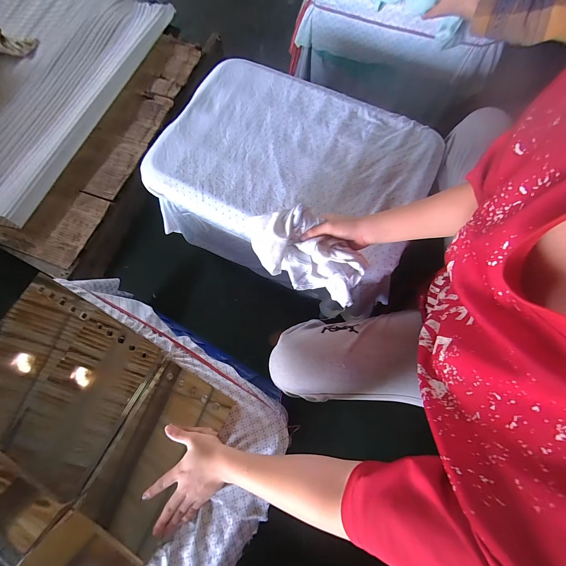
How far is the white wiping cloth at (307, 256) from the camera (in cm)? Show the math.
Edges: (252, 218), (352, 304)
Actual span: about 22.5 cm
Span in pixels = sqrt((352 - 252)^2 + (304 - 218)^2) = 132 px
Focal length: about 250 px
Depth = focal length * actual span / span in pixels = 250 * 22.5 / 132 = 42.6 cm
